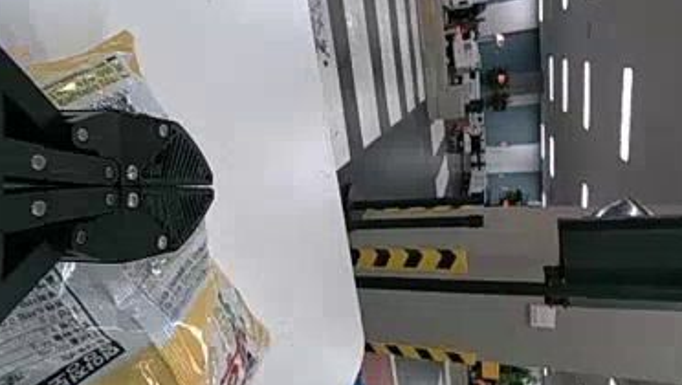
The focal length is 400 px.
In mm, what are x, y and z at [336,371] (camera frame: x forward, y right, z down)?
(556, -7, 248)

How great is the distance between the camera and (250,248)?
1.237 ft

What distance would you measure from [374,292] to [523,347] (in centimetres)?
88.0

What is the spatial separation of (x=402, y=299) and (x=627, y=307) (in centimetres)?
121.7

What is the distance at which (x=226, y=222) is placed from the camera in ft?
1.134

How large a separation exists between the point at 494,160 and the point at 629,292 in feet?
44.124

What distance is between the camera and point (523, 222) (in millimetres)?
2557

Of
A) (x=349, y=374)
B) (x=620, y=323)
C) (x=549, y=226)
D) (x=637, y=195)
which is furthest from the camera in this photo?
(x=637, y=195)

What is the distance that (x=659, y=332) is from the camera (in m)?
2.007

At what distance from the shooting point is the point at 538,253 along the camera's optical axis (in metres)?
2.150

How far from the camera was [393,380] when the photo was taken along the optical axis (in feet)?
12.374

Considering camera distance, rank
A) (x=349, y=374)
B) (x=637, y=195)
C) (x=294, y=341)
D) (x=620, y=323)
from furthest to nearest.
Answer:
(x=637, y=195) → (x=620, y=323) → (x=349, y=374) → (x=294, y=341)

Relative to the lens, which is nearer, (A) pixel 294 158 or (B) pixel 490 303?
(A) pixel 294 158

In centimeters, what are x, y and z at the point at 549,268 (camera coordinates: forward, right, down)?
(142.6, 74.0, 27.0)

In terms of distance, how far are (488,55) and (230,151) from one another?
565.76 inches

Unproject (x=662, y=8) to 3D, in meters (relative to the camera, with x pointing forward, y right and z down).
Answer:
(4.192, 3.414, -1.960)

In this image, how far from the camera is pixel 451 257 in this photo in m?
2.258

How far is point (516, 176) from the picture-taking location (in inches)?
536.96

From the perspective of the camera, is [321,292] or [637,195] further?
[637,195]

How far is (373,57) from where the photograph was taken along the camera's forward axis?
3.467m

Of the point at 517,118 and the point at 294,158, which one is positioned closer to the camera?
the point at 294,158

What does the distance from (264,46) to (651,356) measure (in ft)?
8.294

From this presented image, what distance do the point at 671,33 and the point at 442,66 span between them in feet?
11.431
